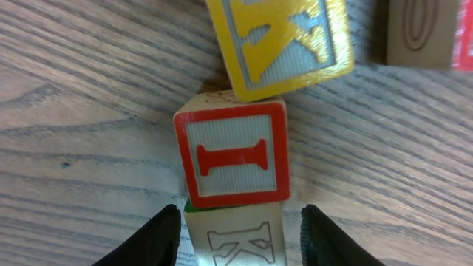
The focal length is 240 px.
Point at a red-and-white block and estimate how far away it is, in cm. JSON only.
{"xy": [230, 131], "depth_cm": 6.4}
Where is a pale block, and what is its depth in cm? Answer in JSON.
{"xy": [237, 236], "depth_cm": 7.4}
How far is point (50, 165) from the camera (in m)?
0.104
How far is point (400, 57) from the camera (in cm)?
7.5
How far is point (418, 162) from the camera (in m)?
0.097
